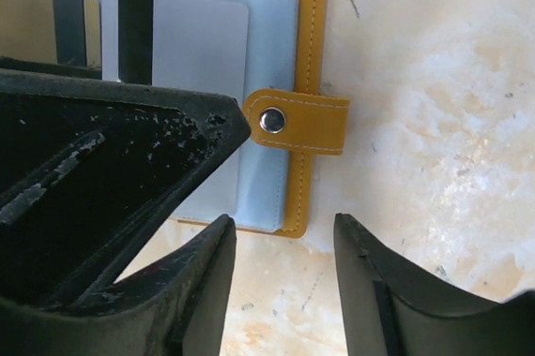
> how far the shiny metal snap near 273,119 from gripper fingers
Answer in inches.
roughly 1.5 inches
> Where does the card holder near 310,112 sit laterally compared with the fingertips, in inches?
right: 0.4 inches
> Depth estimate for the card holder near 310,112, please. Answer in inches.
roughly 5.7 inches
